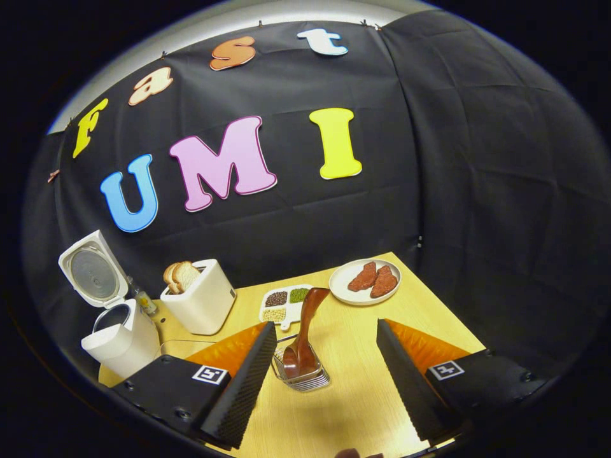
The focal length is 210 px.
<question>Is the surface at (229, 198) farther from the camera than the spoon at (302, 331)? Yes or no?</question>
<answer>yes</answer>
<question>Need depth of the holder at (299, 374) from the camera. A rough figure will do.</question>
<answer>Close to 23 cm.</answer>
<question>depth of the surface at (221, 215)
A rough figure will do.</question>
<answer>Depth: 69 cm.</answer>
<question>Which is nearest the camera out of the surface at (298, 383) and the surface at (176, 132)?</question>
<answer>The surface at (298, 383) is nearer.</answer>
<question>Please report the distance between the lens and the surface at (221, 212). A rough figure will do.</question>
<answer>The depth is 69 cm.</answer>
